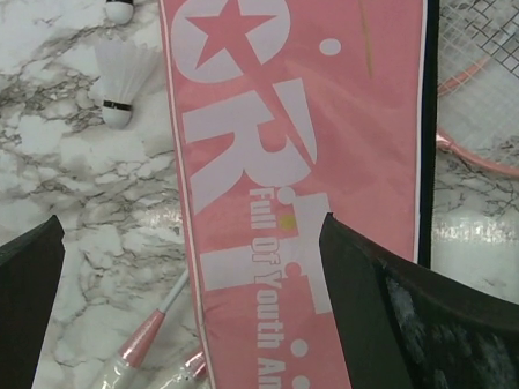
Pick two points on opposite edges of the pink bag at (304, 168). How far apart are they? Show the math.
Real size: about 18.5 cm
Endpoints: (178, 168), (431, 168)
Size in the image = 431 - 178 = 253 px
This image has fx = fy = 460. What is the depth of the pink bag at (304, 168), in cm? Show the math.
Depth = focal length * real size / size in the image = 460 * 18.5 / 253 = 33.6 cm
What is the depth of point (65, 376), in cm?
40.1
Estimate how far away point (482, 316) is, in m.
0.071
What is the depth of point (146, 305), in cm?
39.1
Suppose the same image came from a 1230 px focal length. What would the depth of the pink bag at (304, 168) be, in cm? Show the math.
Depth = focal length * real size / size in the image = 1230 * 18.5 / 253 = 89.9 cm
